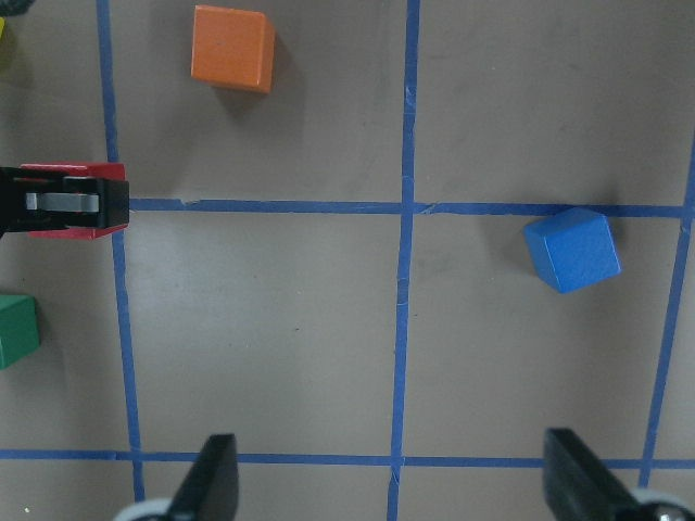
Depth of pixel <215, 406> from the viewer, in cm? 46.4 cm
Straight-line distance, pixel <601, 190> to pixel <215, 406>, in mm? 386 mm
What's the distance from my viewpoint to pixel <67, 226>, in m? 0.264 m
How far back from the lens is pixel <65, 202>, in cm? 25.7 cm
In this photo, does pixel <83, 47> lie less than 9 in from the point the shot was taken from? no
